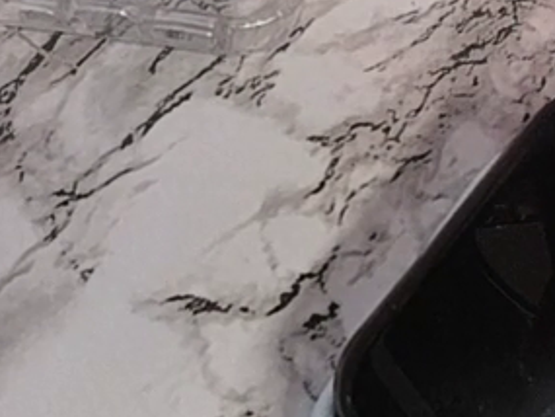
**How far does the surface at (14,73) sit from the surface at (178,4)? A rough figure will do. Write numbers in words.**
Four centimetres

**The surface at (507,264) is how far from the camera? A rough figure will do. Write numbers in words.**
Ten centimetres

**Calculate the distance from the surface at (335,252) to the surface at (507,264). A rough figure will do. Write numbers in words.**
Three centimetres

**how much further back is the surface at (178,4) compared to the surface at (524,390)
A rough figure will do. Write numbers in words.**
Four centimetres

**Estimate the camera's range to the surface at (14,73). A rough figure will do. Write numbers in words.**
Twelve centimetres

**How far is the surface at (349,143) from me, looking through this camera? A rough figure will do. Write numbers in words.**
Twelve centimetres

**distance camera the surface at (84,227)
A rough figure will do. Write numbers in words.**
Eleven centimetres

